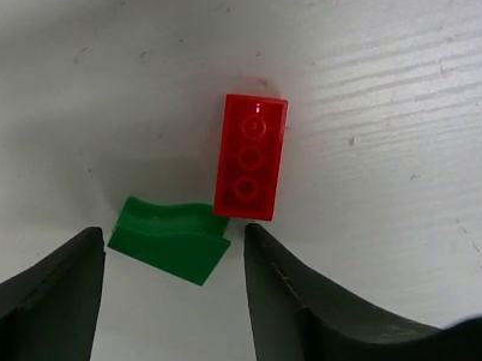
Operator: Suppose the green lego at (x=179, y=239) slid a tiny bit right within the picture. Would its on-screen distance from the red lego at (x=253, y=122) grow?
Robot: No
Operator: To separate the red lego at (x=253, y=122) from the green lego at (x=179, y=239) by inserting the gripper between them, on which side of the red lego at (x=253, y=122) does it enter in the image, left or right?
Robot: Left
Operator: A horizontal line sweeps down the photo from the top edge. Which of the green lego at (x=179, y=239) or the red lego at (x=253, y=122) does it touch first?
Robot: The red lego
